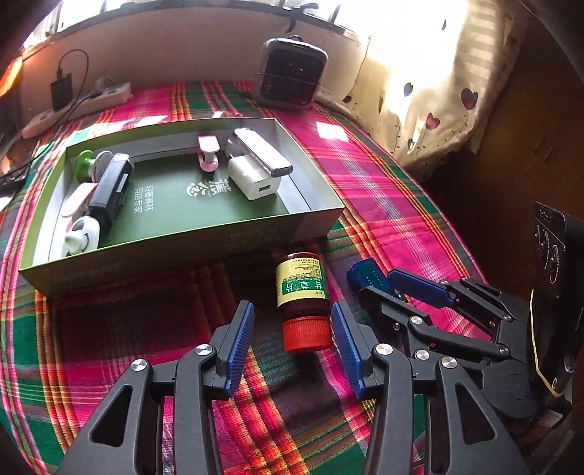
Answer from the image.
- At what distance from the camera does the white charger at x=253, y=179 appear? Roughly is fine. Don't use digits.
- eighteen centimetres
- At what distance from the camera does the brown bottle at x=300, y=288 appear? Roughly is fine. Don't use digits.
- twelve centimetres
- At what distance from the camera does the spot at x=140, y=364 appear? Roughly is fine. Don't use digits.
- six centimetres
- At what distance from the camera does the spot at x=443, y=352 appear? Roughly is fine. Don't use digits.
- nine centimetres
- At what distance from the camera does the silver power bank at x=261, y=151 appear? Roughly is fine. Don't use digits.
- nineteen centimetres
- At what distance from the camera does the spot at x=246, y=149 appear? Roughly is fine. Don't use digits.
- twenty centimetres
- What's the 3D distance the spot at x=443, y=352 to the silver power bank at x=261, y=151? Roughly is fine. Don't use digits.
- twenty centimetres
